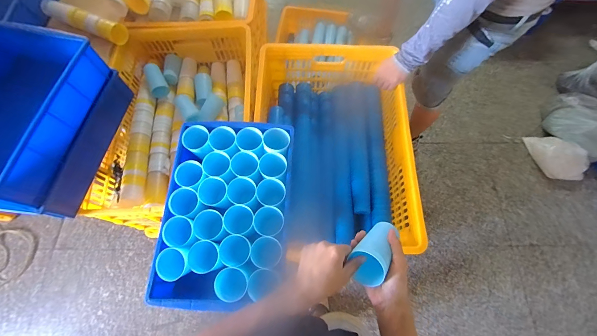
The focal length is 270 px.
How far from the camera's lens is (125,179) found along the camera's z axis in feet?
2.490

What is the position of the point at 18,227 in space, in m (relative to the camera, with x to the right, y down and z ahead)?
(-1.362, 0.287, 1.299)

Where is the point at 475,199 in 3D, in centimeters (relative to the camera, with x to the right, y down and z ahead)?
(94.7, 16.8, 143.1)

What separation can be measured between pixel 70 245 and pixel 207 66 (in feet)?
3.674

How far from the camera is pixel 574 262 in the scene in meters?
1.294

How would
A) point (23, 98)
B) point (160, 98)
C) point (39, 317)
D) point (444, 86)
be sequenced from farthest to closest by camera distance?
point (39, 317) → point (444, 86) → point (160, 98) → point (23, 98)

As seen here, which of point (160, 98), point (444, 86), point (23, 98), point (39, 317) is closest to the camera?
point (23, 98)

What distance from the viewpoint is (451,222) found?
4.569ft

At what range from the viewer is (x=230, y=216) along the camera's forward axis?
0.568 metres

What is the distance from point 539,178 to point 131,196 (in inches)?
75.08

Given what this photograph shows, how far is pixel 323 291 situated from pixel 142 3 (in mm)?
972

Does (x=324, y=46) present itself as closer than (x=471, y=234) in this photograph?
Yes

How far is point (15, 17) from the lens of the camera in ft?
2.476

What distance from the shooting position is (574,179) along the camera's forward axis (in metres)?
1.414

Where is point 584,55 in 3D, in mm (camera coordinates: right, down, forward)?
(1756, -688, 1640)

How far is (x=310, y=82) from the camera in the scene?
3.341 feet

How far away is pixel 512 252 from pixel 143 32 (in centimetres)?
184.0

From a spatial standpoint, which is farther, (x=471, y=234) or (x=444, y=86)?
(x=471, y=234)

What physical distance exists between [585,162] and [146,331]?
2.269m

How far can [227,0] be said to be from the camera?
2.958 ft

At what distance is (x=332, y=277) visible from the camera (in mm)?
403

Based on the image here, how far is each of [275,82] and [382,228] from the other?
750 millimetres
